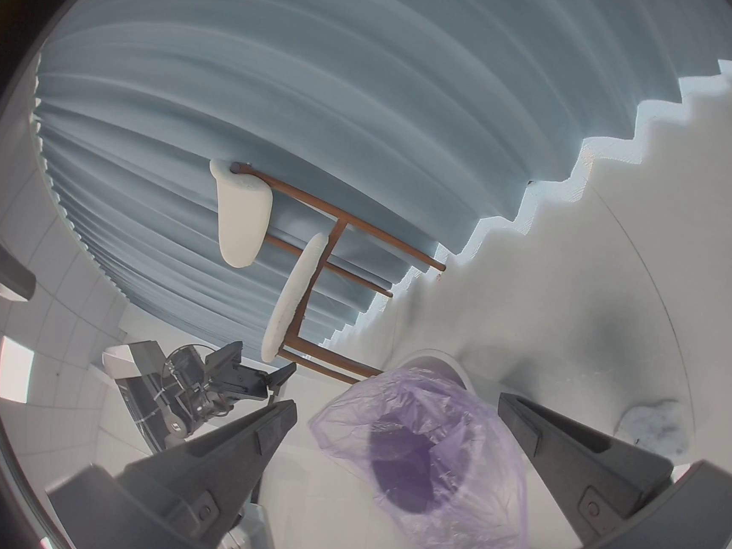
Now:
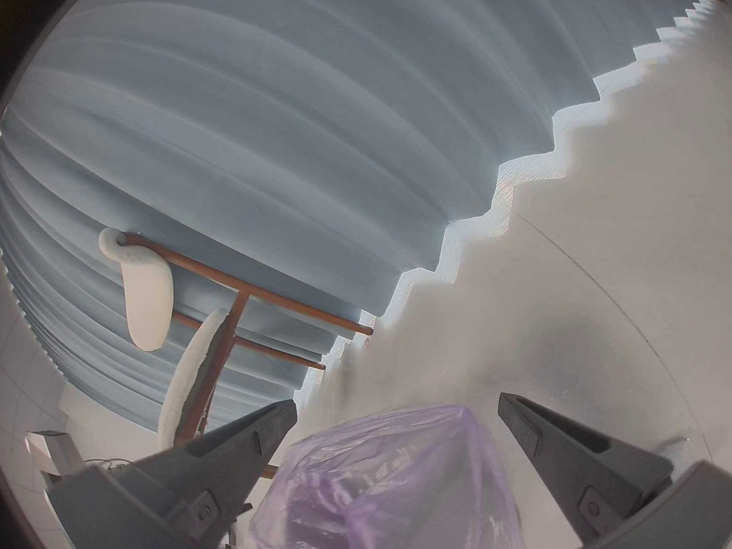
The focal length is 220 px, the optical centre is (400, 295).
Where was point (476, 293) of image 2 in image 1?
[546, 247]
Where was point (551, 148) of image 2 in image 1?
[631, 136]
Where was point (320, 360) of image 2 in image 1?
[390, 289]
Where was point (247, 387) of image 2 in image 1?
[320, 306]
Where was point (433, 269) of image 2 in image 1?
[511, 219]
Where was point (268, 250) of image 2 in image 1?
[371, 185]
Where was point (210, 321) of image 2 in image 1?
[315, 243]
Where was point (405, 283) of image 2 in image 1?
[483, 227]
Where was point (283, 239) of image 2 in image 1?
[384, 177]
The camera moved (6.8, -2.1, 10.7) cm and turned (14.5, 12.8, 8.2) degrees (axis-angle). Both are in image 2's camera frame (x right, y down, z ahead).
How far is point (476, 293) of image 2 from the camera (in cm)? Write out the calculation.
In image 1: (546, 247)
Lens distortion: too large to triangulate
Depth by eye ≈ 41.5 cm
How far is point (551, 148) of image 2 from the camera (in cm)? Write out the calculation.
In image 1: (631, 136)
Lens distortion: too large to triangulate
Depth by eye ≈ 35.6 cm
